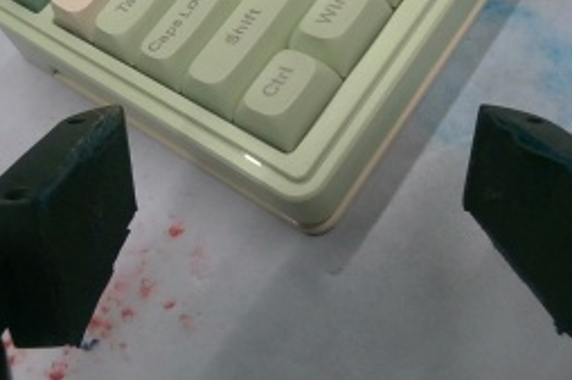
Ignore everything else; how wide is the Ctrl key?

1.7 cm.

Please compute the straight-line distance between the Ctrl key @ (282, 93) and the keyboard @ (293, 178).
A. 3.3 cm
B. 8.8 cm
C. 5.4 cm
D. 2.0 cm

D

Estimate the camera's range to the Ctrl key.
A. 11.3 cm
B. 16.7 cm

A

